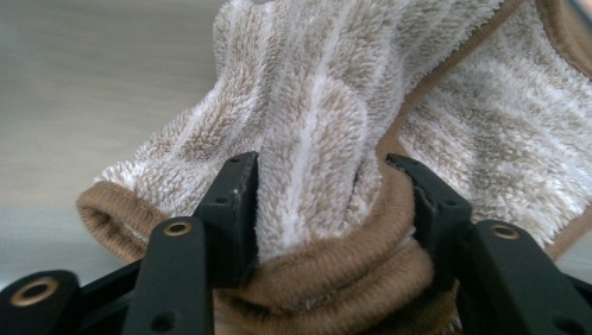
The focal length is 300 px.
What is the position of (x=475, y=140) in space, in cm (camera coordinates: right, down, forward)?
(7.9, -1.2, 13.3)

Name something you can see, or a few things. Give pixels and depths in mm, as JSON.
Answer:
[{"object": "towel", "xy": [335, 126], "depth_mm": 87}]

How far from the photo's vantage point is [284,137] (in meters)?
0.088

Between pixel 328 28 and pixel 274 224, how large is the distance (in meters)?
0.061

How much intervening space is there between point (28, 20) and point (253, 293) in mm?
195

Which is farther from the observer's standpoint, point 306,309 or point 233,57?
point 233,57

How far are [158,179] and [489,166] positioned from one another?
0.406 ft

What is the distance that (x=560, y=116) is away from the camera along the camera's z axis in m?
0.151

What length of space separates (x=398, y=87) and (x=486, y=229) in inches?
2.13

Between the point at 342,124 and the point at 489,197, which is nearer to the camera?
the point at 342,124

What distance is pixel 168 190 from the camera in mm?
95

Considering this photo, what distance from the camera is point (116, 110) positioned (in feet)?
0.440

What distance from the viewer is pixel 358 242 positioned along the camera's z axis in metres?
0.076

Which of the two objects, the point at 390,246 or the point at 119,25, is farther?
the point at 119,25

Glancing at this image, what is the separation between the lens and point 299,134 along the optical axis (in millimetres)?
87

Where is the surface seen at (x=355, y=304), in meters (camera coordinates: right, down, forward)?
(0.014, 0.032, 0.071)

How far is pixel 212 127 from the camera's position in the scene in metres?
0.105

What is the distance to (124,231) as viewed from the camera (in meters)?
0.089
